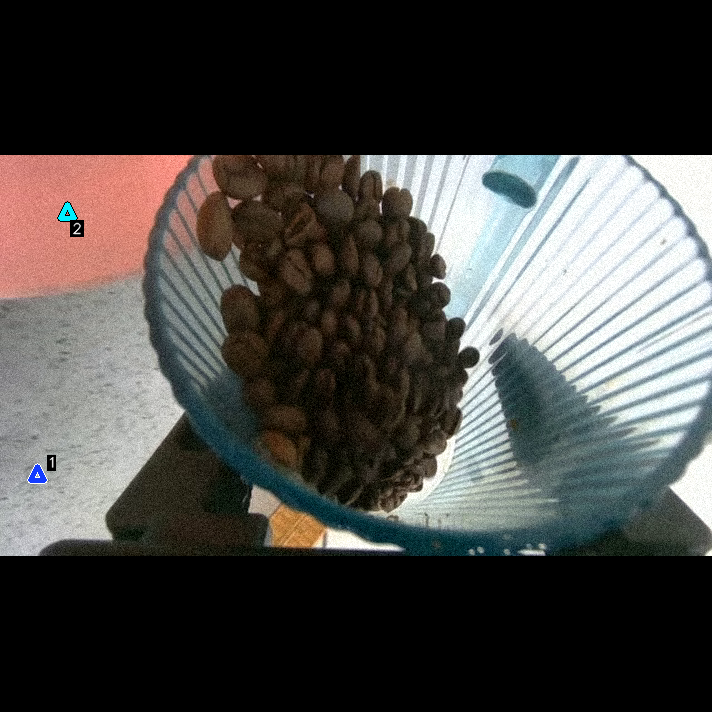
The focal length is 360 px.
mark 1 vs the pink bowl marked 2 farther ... mark 1
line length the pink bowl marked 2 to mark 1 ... 18.9 centimetres
